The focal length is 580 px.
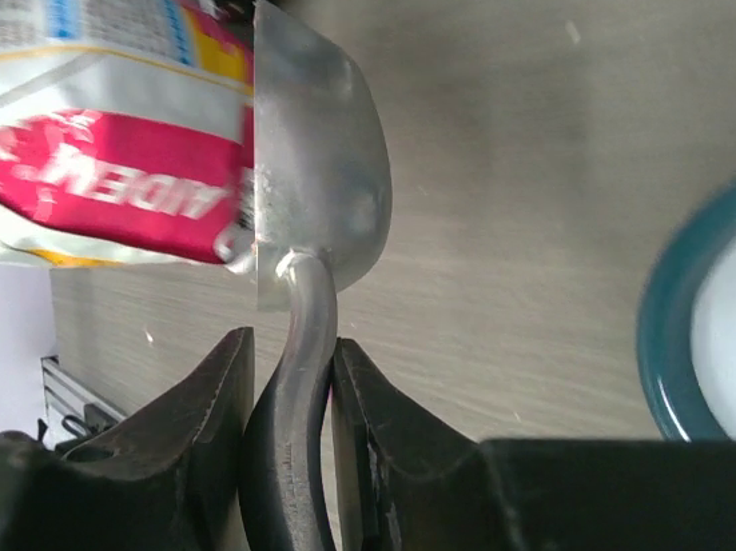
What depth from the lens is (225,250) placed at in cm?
34.7

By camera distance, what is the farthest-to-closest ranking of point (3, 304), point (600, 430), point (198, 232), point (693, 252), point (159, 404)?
point (3, 304) → point (198, 232) → point (600, 430) → point (693, 252) → point (159, 404)

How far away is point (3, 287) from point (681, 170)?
86.2cm

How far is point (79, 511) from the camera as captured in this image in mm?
40

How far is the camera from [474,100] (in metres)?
0.258

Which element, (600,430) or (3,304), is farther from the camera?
(3,304)

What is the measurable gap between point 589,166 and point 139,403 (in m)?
0.502

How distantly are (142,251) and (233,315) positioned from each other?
123 mm

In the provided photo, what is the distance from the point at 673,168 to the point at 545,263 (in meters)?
0.058

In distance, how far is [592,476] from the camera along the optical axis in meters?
0.034

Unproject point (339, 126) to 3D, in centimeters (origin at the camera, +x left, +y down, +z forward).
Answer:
(0.8, -4.1, 15.8)

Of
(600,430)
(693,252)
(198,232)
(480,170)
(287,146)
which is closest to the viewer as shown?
(287,146)

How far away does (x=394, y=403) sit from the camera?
0.097 m

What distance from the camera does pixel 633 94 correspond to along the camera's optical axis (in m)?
0.213

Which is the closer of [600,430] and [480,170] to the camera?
[600,430]

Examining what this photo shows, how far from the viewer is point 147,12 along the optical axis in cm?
27.3

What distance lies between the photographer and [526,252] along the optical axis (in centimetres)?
24.9

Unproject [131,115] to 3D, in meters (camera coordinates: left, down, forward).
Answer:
(0.108, -0.073, 0.253)

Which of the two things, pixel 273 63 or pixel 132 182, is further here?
pixel 132 182

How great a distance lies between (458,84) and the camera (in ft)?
0.860

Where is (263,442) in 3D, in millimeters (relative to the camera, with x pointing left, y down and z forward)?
(20, 32, 109)

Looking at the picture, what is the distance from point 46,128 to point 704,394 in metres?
0.269

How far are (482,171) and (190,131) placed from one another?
5.55 inches
